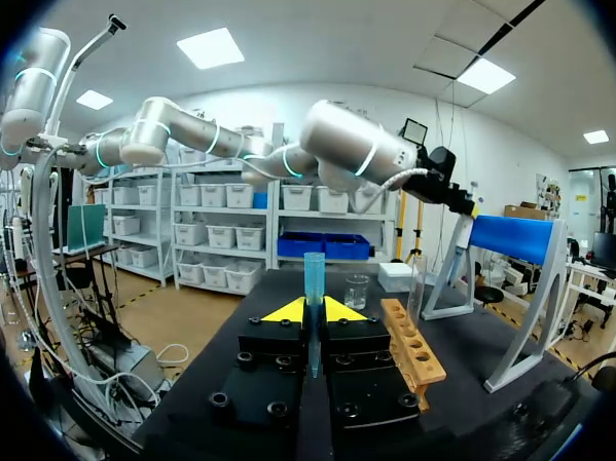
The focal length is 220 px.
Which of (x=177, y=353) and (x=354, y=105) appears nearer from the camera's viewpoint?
(x=177, y=353)

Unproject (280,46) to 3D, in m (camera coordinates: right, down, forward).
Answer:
(-0.302, -1.838, 1.587)

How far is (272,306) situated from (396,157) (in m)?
0.463

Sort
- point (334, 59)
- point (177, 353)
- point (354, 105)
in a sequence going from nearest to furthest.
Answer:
point (177, 353) < point (334, 59) < point (354, 105)

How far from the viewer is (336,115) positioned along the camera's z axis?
0.979 ft

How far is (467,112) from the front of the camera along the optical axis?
7.198ft

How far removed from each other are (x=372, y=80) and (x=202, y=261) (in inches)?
119.20

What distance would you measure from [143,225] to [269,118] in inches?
95.87

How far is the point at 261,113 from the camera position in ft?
7.864

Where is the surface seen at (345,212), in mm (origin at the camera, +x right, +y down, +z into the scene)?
(329, -165, 1912)

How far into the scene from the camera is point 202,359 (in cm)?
29.8

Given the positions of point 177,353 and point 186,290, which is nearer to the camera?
point 177,353

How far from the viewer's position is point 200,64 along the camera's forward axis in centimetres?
169.1

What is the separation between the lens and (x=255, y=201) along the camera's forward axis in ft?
6.735

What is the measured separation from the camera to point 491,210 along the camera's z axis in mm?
2327

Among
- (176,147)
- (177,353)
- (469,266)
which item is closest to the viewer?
(469,266)

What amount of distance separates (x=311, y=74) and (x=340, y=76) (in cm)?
36.4

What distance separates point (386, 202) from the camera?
2294 millimetres

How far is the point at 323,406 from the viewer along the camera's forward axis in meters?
0.227

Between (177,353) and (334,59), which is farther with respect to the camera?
(334,59)

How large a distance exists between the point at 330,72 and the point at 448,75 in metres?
1.431

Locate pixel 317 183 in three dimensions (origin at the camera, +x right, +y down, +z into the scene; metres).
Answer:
(0.100, -0.517, 2.339)

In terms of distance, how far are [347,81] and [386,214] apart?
1.735m
